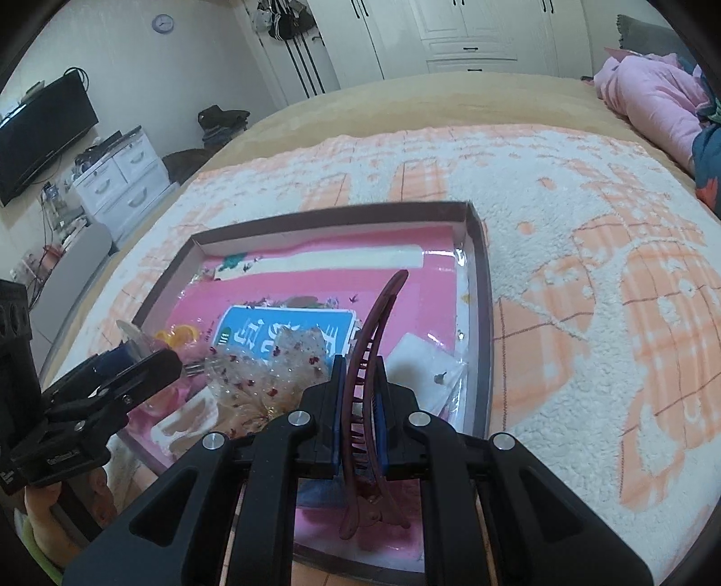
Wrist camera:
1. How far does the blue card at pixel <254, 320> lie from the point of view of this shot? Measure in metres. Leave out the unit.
0.213
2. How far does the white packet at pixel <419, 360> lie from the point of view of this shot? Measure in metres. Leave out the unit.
0.144
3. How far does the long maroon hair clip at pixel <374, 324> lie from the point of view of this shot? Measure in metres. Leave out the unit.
0.109
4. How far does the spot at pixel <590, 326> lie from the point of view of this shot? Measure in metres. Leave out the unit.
0.127
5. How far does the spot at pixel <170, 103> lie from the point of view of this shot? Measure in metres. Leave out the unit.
1.377
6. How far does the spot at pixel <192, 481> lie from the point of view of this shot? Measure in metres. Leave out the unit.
0.049
